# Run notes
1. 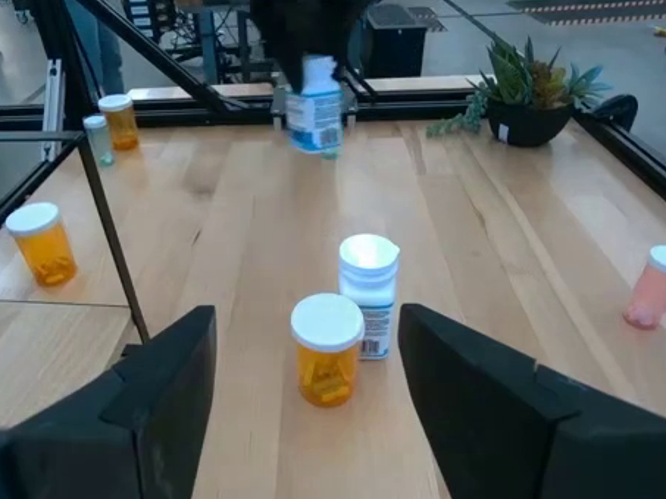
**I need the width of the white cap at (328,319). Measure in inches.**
1.7 in

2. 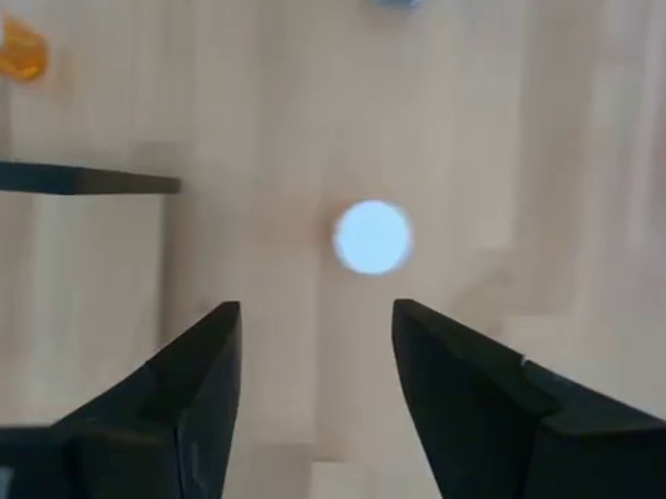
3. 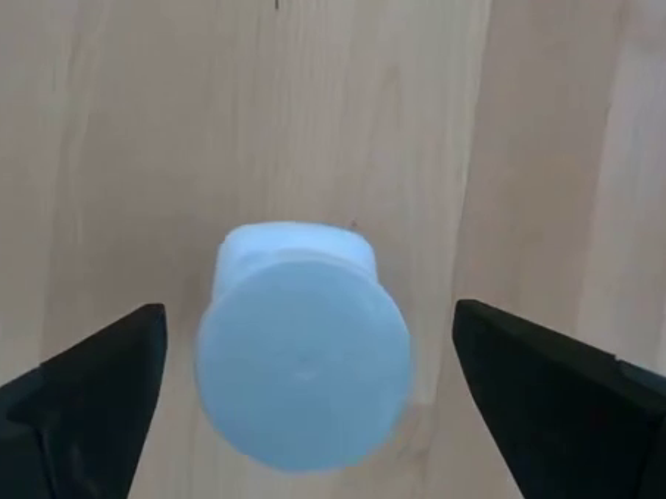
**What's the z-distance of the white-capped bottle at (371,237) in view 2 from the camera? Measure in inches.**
11.3 in

